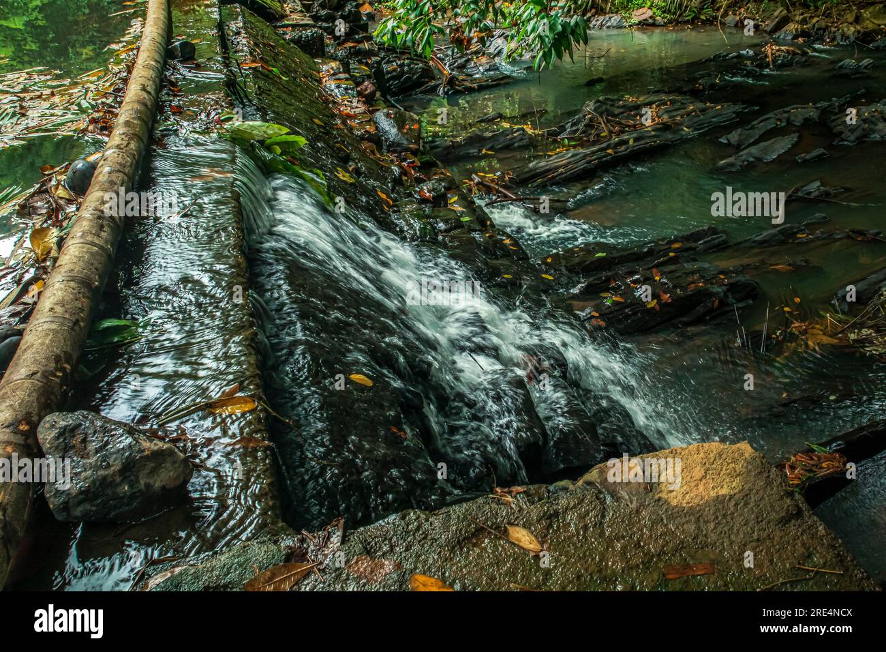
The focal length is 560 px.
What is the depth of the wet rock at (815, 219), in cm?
693.0
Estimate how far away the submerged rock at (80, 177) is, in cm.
417.2
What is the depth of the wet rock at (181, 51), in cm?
705.1
